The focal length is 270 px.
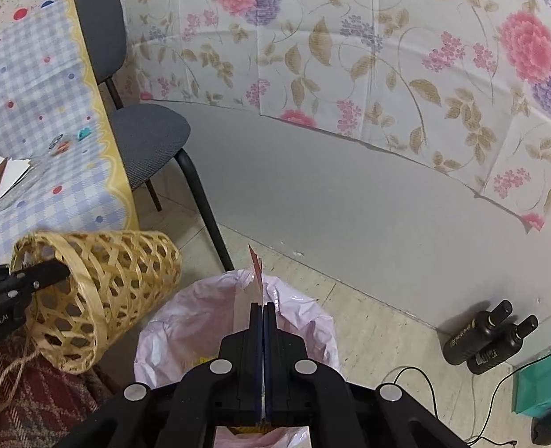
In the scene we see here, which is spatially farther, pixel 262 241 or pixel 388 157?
pixel 262 241

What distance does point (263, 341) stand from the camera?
3.78 inches

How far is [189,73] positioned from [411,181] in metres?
0.545

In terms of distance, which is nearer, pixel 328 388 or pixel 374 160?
pixel 328 388

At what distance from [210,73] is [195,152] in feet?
0.854

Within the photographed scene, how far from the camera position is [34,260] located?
0.139m

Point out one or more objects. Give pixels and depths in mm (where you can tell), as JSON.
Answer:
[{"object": "basket", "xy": [103, 292]}, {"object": "desk", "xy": [36, 88]}, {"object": "grey chair", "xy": [147, 137], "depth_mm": 351}, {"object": "thin card-like scrap", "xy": [256, 272]}, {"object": "bin", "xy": [302, 323], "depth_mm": 364}]

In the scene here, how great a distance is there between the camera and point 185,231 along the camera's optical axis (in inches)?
34.73

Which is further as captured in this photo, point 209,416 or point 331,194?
point 331,194

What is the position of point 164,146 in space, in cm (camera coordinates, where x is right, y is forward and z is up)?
(-15.1, 34.6, 10.9)

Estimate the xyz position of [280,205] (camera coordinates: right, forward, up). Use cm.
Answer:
(1.2, 68.5, 4.7)

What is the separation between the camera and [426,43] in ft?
0.961

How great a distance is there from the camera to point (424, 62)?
314 millimetres

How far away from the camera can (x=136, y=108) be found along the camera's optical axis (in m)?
0.467

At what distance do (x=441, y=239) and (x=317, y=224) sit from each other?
0.293 m

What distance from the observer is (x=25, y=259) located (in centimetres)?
13.3

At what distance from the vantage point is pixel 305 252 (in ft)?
2.427

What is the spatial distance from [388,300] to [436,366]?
232mm
